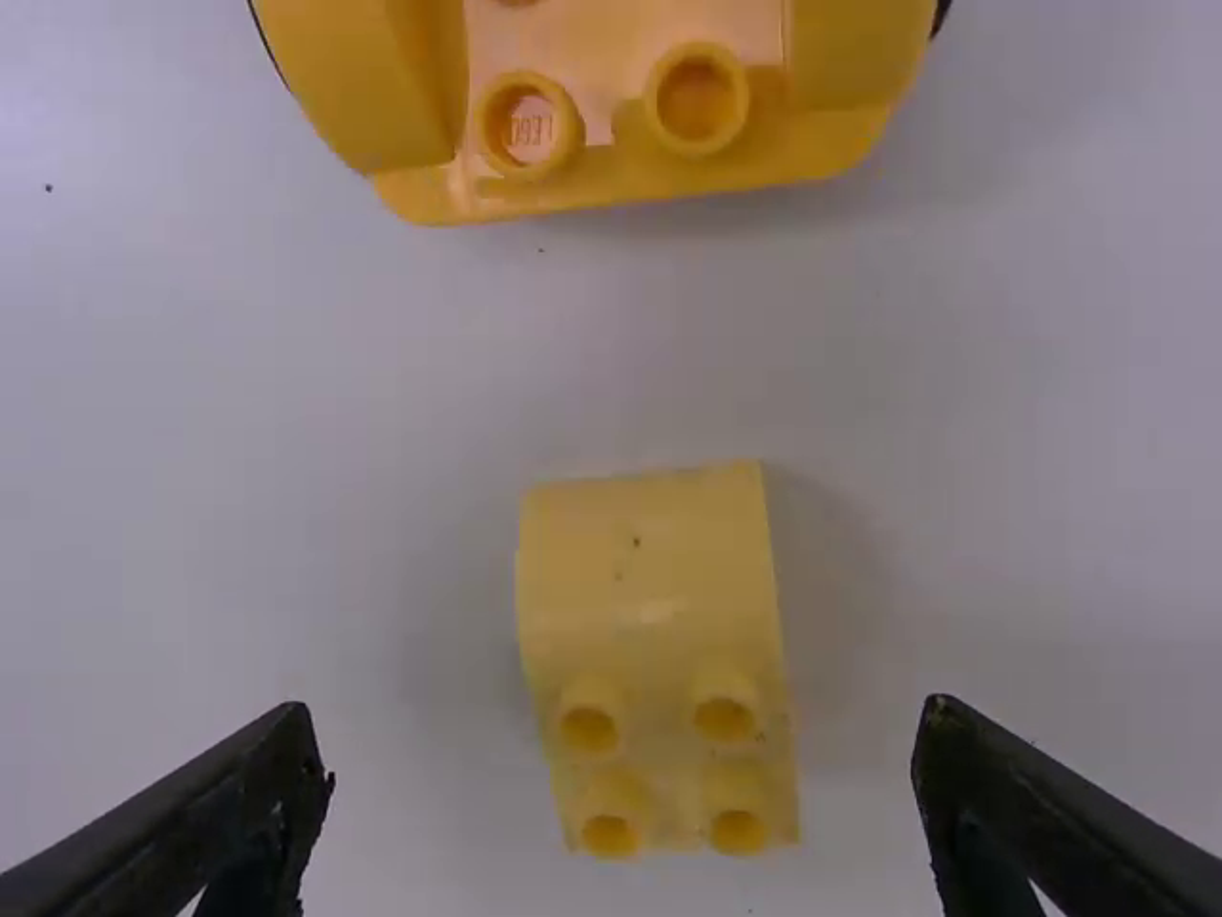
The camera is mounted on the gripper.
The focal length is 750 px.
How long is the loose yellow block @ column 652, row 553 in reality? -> Approx. 4.5 centimeters.
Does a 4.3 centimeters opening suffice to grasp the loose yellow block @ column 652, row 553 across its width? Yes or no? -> Yes.
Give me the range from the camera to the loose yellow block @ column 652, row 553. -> Approx. 8.4 centimeters.
